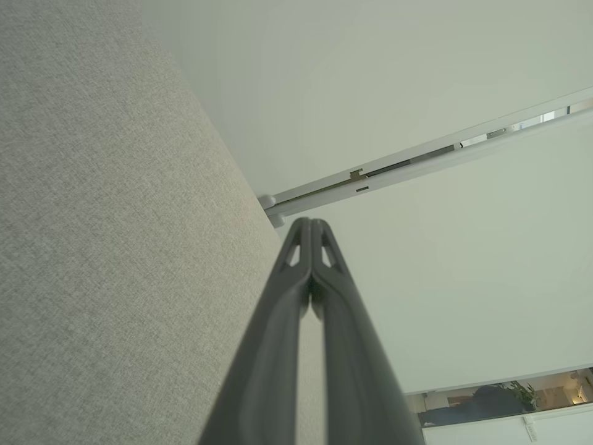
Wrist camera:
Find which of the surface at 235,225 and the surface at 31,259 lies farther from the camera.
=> The surface at 235,225.
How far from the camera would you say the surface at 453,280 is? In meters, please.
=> ~0.947 m.
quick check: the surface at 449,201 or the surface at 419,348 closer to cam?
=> The surface at 449,201.
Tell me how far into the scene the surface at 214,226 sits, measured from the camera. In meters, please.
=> ~0.312 m.
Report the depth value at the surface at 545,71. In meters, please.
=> ~0.609 m.
